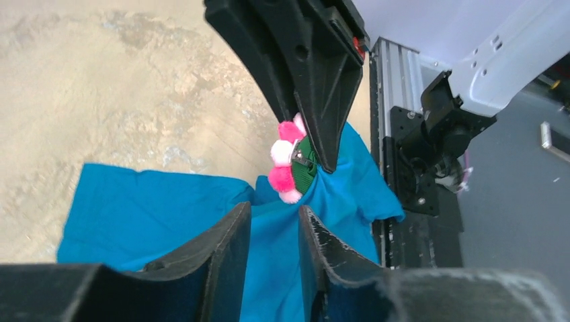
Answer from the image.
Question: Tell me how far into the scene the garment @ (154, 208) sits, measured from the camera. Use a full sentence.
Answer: The estimated depth of the garment @ (154, 208) from the camera is 332 millimeters.

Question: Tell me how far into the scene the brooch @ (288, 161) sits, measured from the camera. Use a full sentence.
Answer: The estimated depth of the brooch @ (288, 161) from the camera is 181 millimeters.

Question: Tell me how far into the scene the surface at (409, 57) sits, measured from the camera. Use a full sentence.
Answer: The estimated depth of the surface at (409, 57) from the camera is 629 millimeters.

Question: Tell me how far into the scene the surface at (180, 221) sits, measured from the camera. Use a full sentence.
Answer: The estimated depth of the surface at (180, 221) from the camera is 333 millimeters.

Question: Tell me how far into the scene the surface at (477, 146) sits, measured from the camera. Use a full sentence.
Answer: The estimated depth of the surface at (477, 146) from the camera is 540 millimeters.

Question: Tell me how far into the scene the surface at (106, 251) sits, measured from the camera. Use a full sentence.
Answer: The estimated depth of the surface at (106, 251) from the camera is 297 millimeters.

